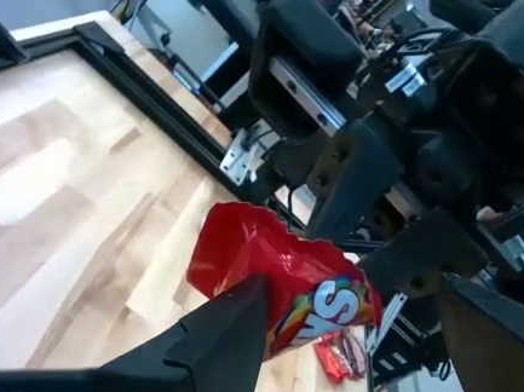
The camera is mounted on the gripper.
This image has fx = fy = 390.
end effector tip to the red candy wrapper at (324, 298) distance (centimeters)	1
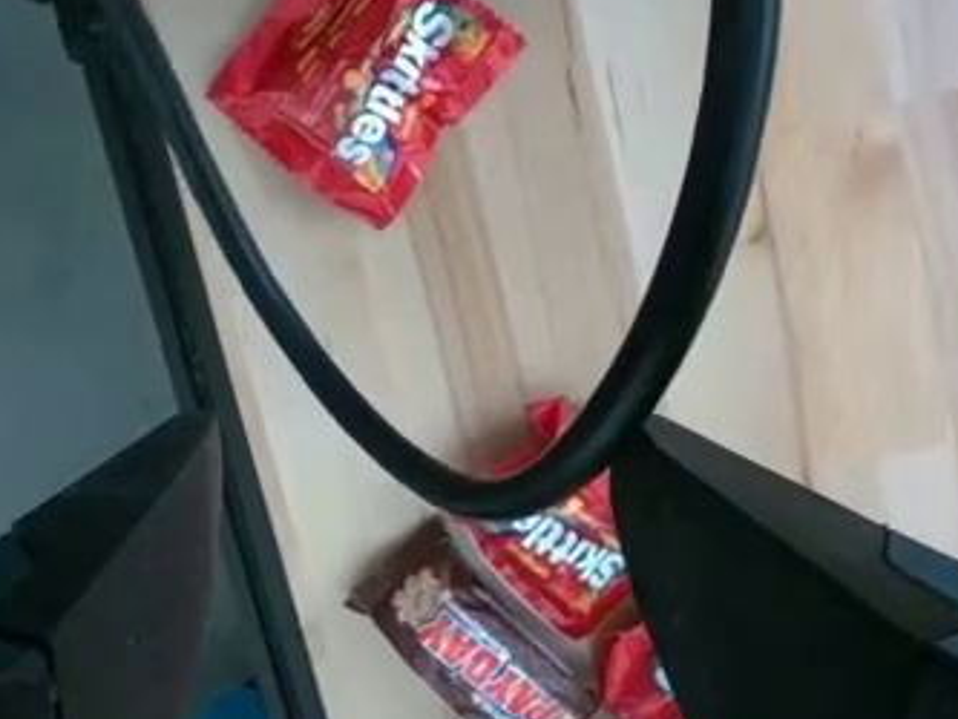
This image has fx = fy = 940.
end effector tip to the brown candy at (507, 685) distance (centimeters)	23
